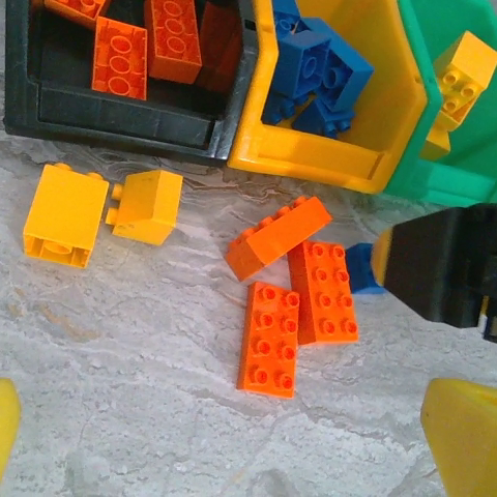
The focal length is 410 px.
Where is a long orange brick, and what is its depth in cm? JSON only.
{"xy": [263, 243], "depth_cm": 23.0}
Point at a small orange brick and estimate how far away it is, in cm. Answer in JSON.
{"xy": [267, 367], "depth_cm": 22.9}
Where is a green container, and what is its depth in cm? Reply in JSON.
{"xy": [479, 171], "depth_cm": 33.5}
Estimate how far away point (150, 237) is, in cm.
22.9
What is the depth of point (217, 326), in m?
0.237
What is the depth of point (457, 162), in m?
0.356
